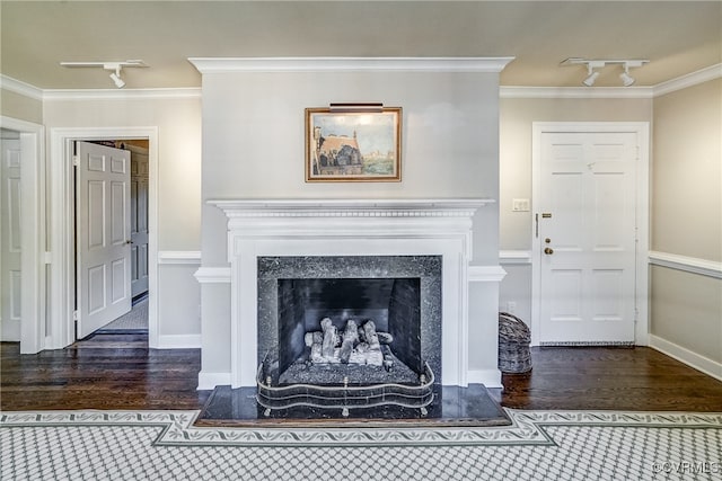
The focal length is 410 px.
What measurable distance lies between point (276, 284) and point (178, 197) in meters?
1.49

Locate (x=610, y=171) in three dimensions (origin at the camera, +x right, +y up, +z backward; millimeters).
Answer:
(2223, 612, -3611)

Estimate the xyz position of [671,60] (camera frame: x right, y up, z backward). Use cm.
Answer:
(218, 127, -285)

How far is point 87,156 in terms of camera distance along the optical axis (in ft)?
12.5

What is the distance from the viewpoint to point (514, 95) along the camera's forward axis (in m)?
3.51

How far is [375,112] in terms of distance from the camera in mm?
2758

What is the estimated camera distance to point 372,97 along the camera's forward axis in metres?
2.77

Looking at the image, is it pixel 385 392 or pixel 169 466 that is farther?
pixel 385 392

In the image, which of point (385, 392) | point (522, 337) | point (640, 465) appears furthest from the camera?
point (522, 337)

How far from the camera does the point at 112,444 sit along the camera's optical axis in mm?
2162

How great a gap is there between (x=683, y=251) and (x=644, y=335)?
2.79 feet

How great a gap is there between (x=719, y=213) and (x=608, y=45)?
1.57 metres

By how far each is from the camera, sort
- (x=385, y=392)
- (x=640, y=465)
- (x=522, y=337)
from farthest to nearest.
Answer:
(x=522, y=337)
(x=385, y=392)
(x=640, y=465)

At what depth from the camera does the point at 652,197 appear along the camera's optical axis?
3.62 metres

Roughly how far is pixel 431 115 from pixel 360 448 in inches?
83.0

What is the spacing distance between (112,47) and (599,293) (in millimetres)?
4230

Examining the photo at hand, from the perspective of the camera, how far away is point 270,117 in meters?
2.77

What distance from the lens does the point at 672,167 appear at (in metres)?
3.40

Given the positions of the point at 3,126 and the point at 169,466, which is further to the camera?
the point at 3,126

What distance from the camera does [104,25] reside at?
2.23 m

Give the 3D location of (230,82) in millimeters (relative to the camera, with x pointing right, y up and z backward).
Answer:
(-884, 1071, -2754)

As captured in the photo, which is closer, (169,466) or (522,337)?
(169,466)

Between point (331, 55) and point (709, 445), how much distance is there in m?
3.12
